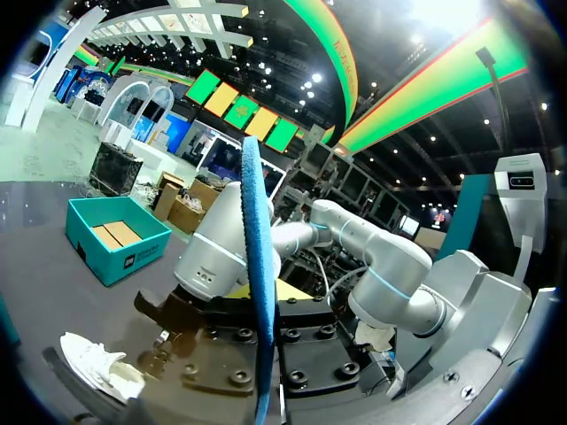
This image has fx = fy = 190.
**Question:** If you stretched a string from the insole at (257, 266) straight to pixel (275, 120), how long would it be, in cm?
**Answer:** about 779.7 centimeters

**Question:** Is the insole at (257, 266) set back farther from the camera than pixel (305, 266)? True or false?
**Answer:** false

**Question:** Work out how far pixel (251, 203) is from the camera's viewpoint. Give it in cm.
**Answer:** about 6.9 centimeters

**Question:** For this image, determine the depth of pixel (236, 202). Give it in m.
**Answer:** about 0.278 meters

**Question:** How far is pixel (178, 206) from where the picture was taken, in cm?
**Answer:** about 267.9 centimeters

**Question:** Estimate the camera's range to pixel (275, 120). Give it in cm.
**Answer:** about 694.1 centimeters

